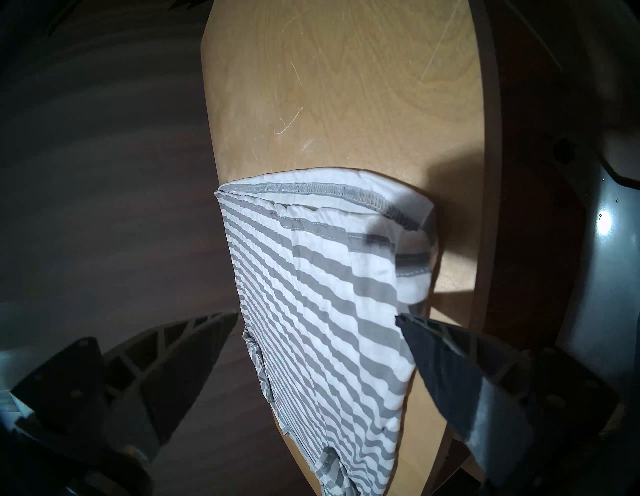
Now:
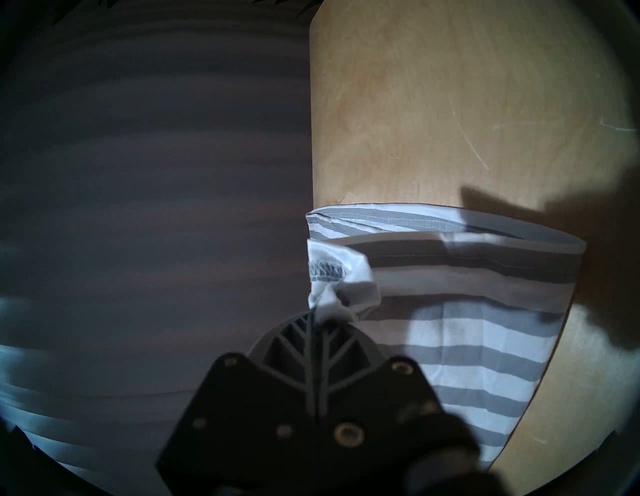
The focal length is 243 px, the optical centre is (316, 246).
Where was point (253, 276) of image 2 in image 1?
[196, 251]
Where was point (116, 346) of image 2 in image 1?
[88, 328]
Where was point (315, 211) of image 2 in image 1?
[219, 188]
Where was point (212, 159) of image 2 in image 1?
[145, 152]
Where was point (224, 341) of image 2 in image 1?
[180, 310]
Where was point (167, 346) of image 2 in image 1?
[131, 322]
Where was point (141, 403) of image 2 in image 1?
hidden
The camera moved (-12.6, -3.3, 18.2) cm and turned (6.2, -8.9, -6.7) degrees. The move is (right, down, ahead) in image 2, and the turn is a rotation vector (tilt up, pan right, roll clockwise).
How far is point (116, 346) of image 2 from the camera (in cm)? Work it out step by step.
Match in image 1: (88, 328)
Lens distortion: too large to triangulate
Depth ≈ 81.5 cm
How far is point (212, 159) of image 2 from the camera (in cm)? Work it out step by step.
Match in image 1: (145, 152)
Lens distortion: too large to triangulate
Depth ≈ 81.5 cm
